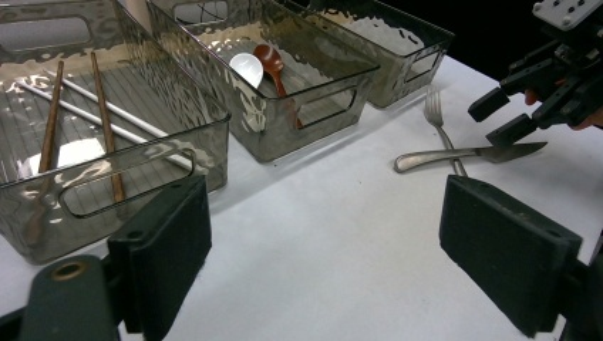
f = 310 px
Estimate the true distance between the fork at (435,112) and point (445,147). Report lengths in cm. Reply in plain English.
The distance of the fork at (435,112) from point (445,147) is about 6.9 centimetres.
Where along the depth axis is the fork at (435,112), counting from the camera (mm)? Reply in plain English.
Seen from the camera, the fork at (435,112) lies at a depth of 424 millimetres.
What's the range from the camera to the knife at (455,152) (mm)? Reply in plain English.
In this image, the depth of the knife at (455,152) is roughly 360 millimetres.
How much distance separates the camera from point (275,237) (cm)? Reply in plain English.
The camera sees point (275,237) at a depth of 25.2 centimetres.
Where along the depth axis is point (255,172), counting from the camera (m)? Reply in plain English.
Point (255,172) has a depth from the camera of 0.299 metres.
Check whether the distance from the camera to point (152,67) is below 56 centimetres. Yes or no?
Yes
